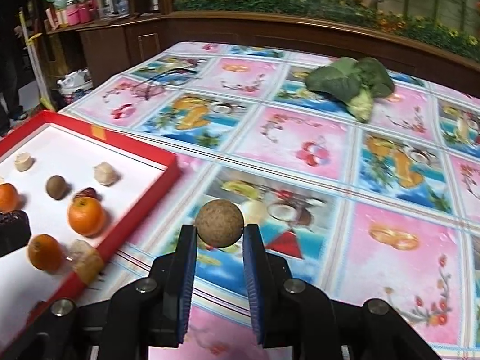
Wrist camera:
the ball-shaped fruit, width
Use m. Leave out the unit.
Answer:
0.021
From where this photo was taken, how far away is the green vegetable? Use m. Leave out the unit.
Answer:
0.347
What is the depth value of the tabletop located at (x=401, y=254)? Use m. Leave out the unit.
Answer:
0.190
